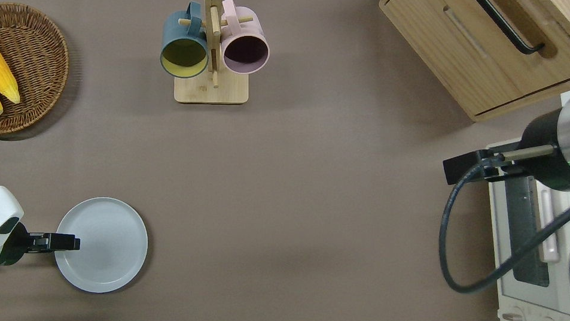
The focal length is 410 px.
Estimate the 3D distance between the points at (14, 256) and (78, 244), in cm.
12.4
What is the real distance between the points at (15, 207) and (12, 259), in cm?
10.6
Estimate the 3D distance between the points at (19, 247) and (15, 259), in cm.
2.4
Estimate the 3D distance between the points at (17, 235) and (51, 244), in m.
0.055
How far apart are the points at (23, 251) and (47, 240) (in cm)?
4.0
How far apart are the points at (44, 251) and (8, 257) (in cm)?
7.1
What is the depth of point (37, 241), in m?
0.700
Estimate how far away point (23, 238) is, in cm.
67.7
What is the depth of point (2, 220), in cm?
61.1
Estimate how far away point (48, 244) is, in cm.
69.0
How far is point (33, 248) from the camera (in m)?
0.698
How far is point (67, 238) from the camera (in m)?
0.736
